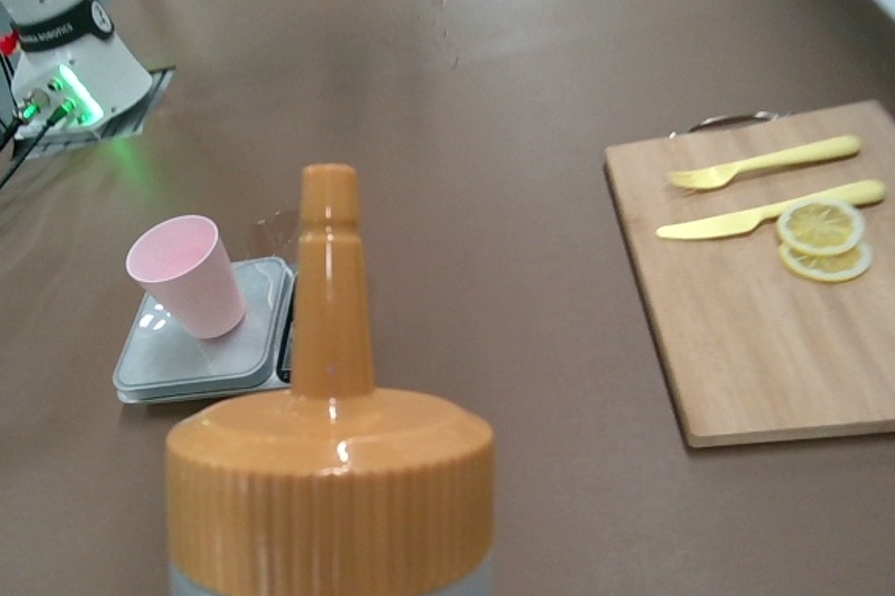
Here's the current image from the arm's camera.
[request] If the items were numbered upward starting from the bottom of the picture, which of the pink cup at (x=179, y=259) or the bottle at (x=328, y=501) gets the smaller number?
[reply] the bottle
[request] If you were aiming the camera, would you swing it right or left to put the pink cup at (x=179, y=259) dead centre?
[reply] left
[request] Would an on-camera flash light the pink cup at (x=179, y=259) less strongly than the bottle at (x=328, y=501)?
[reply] yes
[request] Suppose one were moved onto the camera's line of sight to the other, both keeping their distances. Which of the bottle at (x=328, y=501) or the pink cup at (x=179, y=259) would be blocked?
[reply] the pink cup
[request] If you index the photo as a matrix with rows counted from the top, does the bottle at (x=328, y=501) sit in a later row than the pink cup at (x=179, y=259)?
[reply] yes
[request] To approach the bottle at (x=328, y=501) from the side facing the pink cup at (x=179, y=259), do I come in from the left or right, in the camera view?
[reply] left
